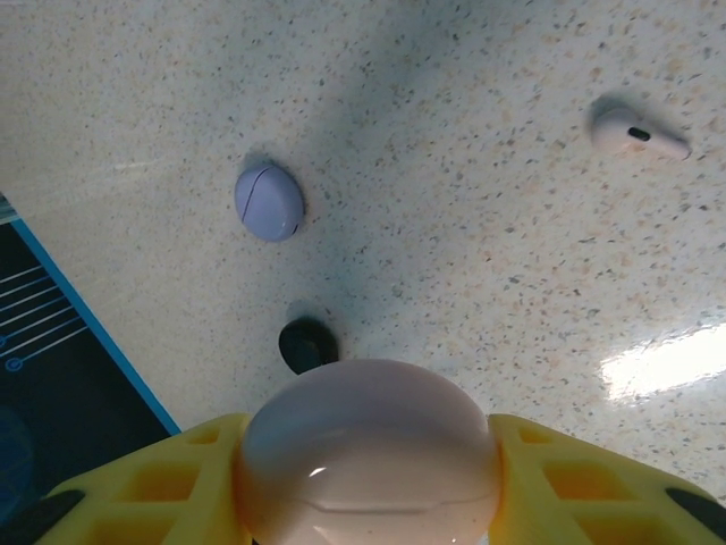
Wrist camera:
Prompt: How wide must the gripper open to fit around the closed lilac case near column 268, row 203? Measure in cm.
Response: 4.8 centimeters

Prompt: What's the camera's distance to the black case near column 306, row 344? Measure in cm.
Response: 31.1 centimeters

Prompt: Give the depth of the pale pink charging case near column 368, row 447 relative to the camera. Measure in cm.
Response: 7.2 centimeters

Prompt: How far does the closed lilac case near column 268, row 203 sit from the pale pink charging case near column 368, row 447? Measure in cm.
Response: 21.9 centimeters

